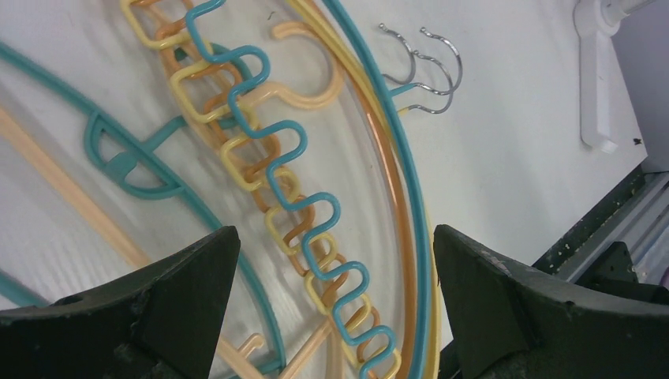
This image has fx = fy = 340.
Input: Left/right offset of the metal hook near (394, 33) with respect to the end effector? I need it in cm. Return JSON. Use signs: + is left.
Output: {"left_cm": -5}
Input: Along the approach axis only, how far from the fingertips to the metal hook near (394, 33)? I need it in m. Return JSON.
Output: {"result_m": 0.22}
